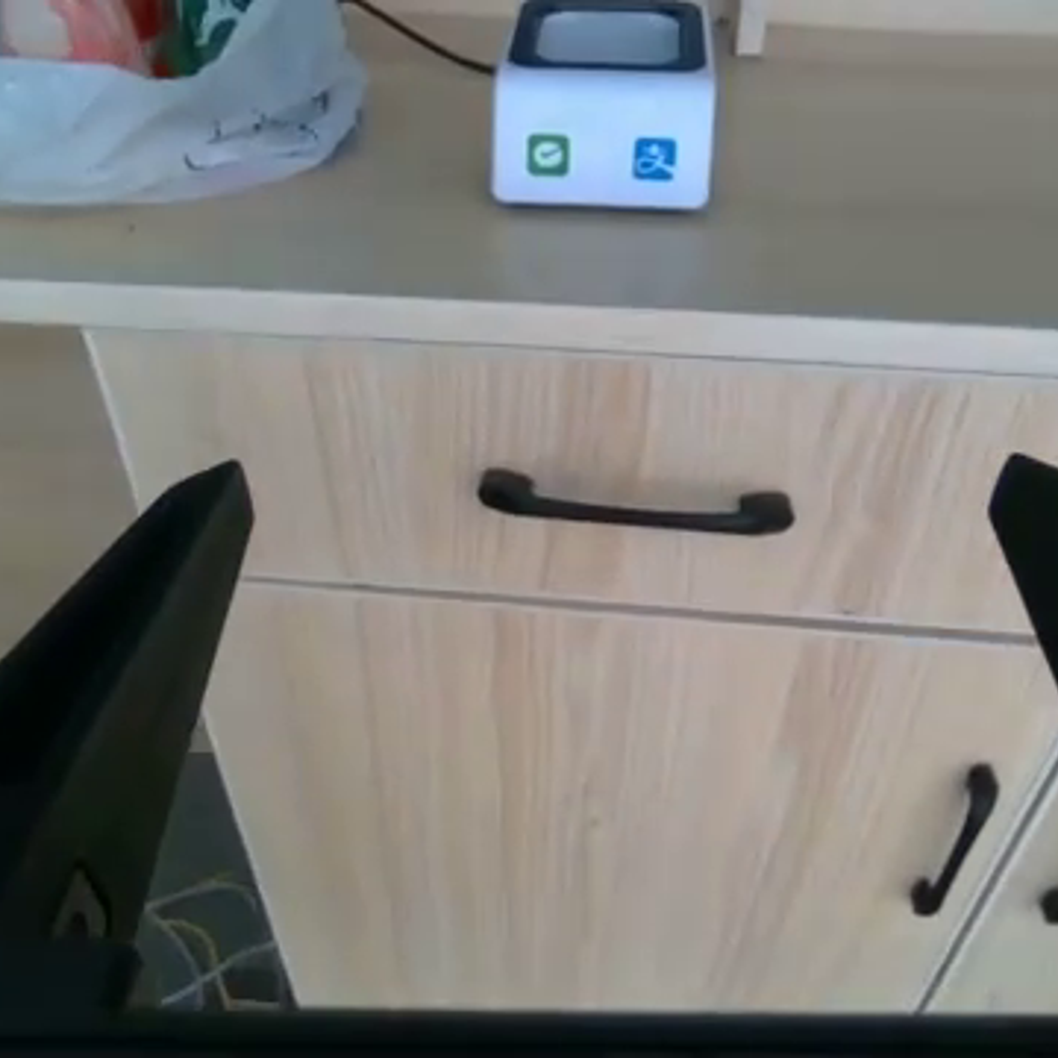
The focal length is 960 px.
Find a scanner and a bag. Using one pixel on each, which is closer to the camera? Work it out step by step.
Scanner: at (606, 139), depth: about 40.1 cm
Bag: at (63, 119), depth: about 34.1 cm
Comparison: 34.1 < 40.1
Closer: bag
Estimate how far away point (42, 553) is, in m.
1.063
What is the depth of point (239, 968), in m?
1.074
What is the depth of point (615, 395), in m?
0.374
